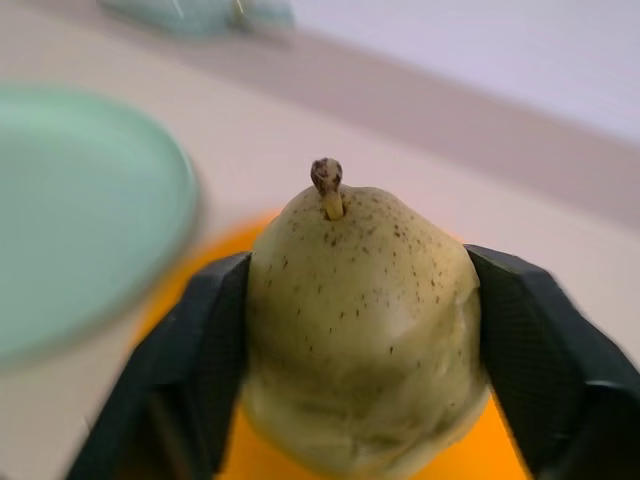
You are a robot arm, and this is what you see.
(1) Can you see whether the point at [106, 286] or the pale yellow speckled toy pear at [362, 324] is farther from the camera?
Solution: That's the point at [106, 286].
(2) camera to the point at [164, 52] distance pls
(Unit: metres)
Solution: 0.390 m from the camera.
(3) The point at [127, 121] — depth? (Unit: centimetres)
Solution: The point at [127, 121] sits about 26.2 cm away.
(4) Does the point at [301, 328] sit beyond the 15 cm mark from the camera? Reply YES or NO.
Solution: NO
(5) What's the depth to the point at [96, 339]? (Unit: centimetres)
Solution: Somewhere near 16.3 cm.
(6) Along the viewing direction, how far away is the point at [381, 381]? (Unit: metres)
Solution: Its depth is about 0.072 m.
